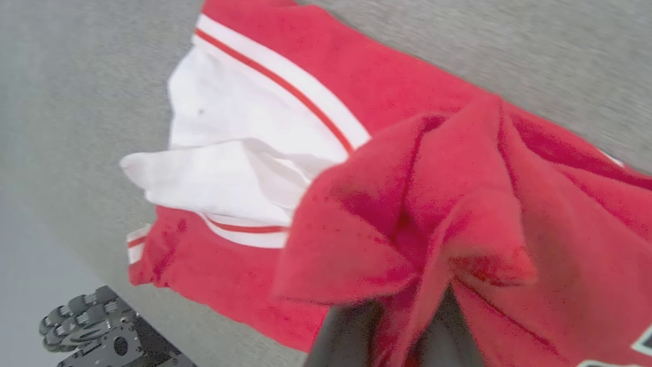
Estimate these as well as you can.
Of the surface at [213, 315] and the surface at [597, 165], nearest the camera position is the surface at [597, 165].
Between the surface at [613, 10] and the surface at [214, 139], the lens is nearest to the surface at [613, 10].
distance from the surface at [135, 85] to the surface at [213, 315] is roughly 15.2 centimeters
